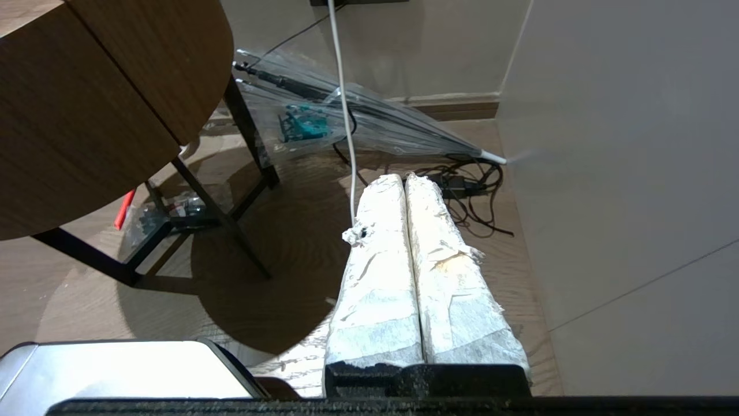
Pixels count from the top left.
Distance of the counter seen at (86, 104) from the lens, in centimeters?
Approximately 27.5 cm.
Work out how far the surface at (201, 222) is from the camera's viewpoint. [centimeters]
Approximately 81.8 cm.
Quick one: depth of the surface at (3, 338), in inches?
Approximately 28.6 in.
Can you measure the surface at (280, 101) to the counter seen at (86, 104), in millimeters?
Approximately 527 mm.
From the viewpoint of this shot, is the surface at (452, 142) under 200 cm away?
Yes.
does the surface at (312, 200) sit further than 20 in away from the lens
Yes.
